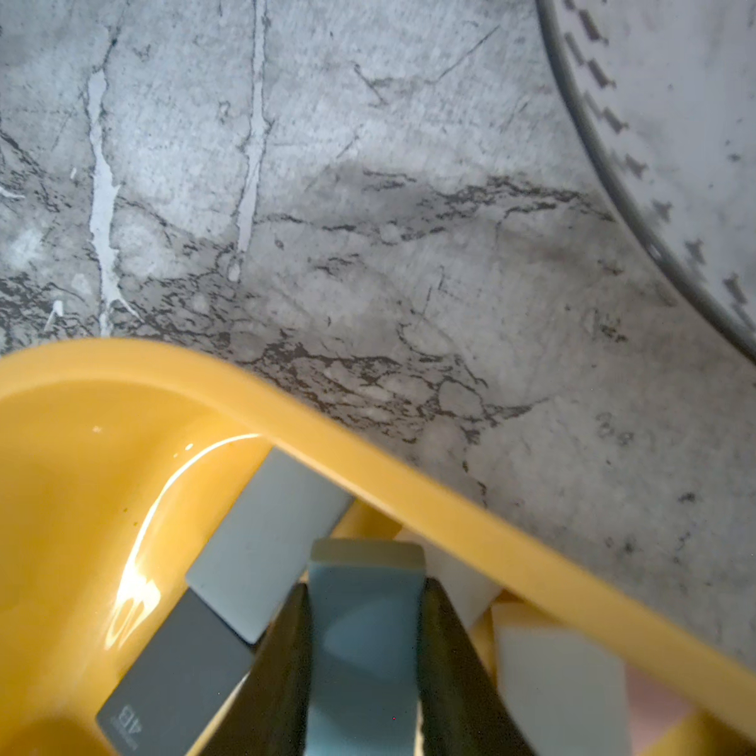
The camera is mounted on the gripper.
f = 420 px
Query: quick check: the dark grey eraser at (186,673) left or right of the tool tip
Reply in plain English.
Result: Left, I think.
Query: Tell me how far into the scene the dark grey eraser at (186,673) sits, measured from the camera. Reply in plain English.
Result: The camera is 11.0 centimeters from the dark grey eraser at (186,673).
